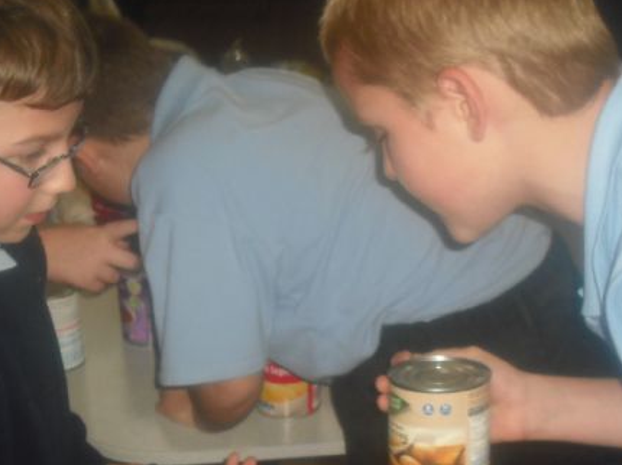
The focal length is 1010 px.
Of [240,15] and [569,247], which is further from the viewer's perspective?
[240,15]

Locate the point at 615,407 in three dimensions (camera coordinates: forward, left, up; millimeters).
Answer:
(1237, -375, -216)

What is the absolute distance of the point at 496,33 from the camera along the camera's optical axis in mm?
960

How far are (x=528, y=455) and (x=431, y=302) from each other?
266 mm

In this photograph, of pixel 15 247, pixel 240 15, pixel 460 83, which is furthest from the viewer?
pixel 240 15

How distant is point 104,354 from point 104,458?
22 cm

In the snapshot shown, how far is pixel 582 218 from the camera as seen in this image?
3.51ft

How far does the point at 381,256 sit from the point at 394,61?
0.40 m

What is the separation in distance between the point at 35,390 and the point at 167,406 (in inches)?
13.3

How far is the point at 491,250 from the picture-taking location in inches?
54.8

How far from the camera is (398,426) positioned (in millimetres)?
1029

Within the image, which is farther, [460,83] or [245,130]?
[245,130]

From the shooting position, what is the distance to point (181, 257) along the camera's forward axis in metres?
1.29

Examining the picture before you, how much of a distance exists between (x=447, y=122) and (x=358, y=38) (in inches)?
5.0

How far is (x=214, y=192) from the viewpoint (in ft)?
4.23

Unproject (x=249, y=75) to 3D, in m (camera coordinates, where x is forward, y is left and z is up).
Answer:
(1.49, 0.09, 0.23)

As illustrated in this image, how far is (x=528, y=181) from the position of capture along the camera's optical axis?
3.43 ft

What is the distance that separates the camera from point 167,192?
129 centimetres

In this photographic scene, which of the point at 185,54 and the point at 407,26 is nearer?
the point at 407,26

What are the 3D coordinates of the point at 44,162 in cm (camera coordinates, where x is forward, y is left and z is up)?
(110, 29, 8)

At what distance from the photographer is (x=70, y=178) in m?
1.13

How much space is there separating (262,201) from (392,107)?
0.31 metres

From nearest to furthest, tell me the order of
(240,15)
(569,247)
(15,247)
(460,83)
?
(460,83) < (15,247) < (569,247) < (240,15)
